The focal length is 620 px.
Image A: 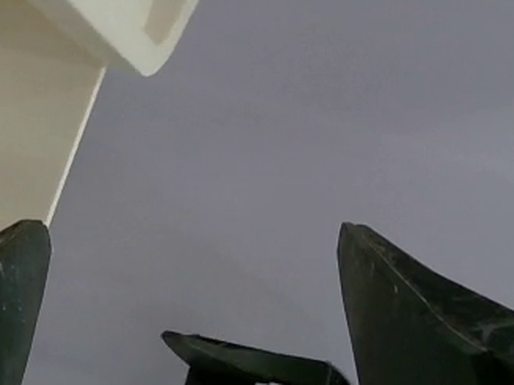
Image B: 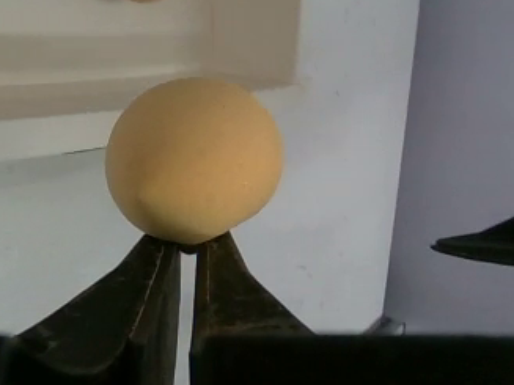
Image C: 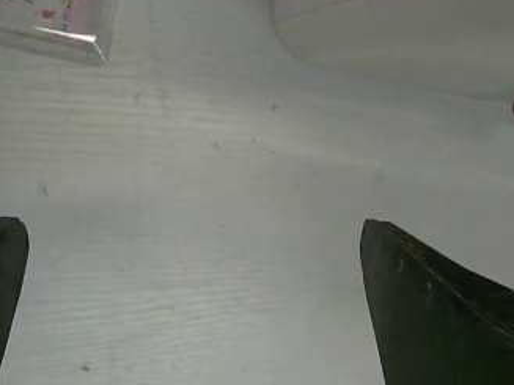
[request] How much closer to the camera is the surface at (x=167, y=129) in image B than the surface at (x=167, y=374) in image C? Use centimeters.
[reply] 16.6 centimetres.
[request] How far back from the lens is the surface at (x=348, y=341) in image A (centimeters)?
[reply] 71.4 centimetres.
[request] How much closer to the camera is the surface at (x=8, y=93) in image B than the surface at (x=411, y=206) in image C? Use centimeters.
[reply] 6.7 centimetres.
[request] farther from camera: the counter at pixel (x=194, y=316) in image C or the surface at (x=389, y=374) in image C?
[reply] The counter at pixel (x=194, y=316) in image C.
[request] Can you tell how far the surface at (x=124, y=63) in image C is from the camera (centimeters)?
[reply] 26.1 centimetres.
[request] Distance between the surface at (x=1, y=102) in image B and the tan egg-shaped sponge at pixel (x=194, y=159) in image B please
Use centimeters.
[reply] 16.2 centimetres.
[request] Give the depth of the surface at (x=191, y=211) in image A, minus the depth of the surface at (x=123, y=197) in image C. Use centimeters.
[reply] 47.0 centimetres.
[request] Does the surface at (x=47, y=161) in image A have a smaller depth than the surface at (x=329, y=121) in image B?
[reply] Yes.
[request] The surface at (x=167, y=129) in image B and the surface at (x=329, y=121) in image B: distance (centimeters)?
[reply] 44.9 centimetres.
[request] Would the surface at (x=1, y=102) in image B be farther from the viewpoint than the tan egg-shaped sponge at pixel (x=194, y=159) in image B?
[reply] Yes.
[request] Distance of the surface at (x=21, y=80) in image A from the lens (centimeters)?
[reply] 28.9 centimetres.
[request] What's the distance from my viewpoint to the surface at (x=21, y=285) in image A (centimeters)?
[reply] 12.8 centimetres.
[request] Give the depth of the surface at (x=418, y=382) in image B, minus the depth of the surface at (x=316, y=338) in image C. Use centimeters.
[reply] -28.4 centimetres.
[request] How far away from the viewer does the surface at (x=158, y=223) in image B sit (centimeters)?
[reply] 12.2 centimetres.
